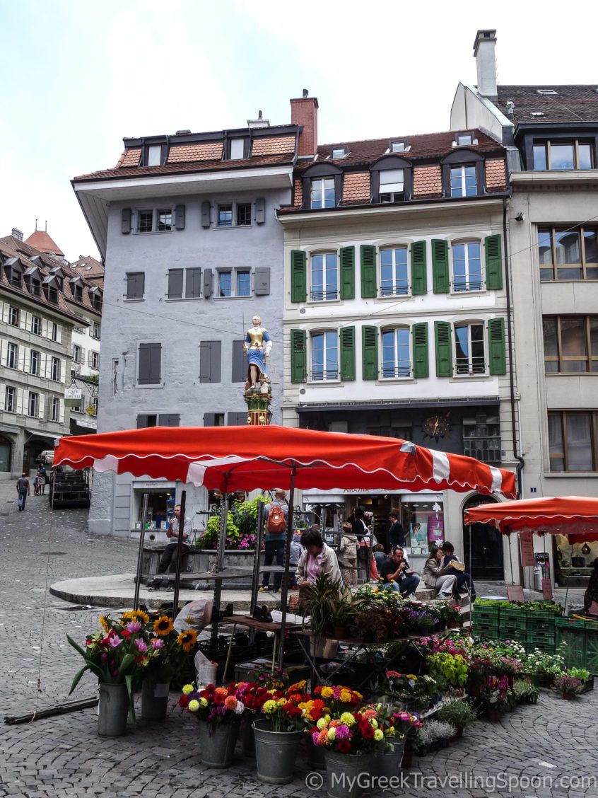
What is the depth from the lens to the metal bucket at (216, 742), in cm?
579.7
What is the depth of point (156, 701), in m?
6.84
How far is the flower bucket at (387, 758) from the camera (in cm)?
551.2
